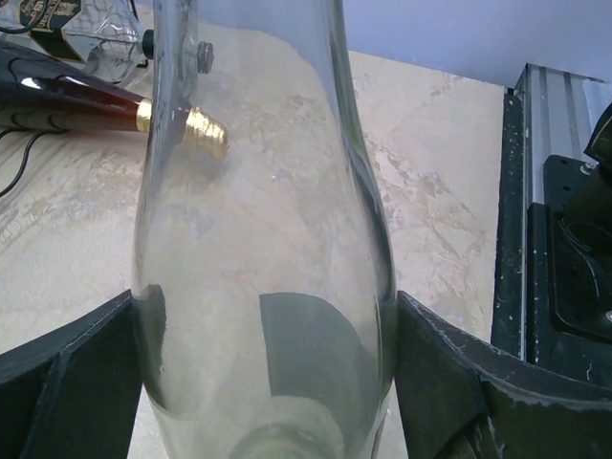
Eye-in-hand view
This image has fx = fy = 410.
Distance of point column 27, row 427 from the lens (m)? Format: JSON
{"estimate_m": 0.071}
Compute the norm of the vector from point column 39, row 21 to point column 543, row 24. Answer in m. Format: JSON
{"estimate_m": 0.562}
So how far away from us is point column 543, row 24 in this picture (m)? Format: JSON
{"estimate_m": 0.507}
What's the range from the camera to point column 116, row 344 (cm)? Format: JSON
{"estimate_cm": 10.8}
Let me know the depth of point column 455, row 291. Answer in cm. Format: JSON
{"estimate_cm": 31.5}
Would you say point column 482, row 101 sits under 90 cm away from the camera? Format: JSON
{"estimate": true}
